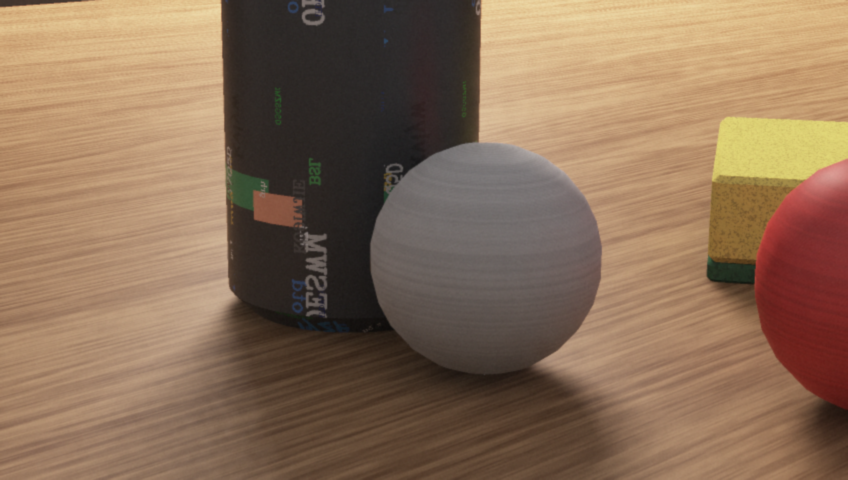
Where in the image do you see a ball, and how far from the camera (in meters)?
(486, 258), 0.334 meters

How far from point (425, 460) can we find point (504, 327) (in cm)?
4.1

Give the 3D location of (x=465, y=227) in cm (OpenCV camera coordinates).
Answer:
(0.9, -0.3, 33.5)

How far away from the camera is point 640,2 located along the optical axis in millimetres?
1245

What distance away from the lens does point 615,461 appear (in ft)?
1.030

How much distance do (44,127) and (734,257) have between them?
36.1 cm

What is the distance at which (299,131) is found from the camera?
377 millimetres

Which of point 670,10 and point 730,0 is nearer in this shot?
point 670,10

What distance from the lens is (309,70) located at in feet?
1.221

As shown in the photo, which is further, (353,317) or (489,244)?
(353,317)

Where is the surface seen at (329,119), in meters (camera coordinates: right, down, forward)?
(-0.024, -0.031, 0.375)

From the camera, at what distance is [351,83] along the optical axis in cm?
37.2

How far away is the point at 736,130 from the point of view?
506 mm

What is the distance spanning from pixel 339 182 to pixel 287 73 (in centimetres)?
3.1

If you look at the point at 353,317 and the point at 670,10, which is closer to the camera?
the point at 353,317

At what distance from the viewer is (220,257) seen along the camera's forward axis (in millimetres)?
466

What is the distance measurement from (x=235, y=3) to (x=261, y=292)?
7.7 centimetres

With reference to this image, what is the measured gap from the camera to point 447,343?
1.129 feet
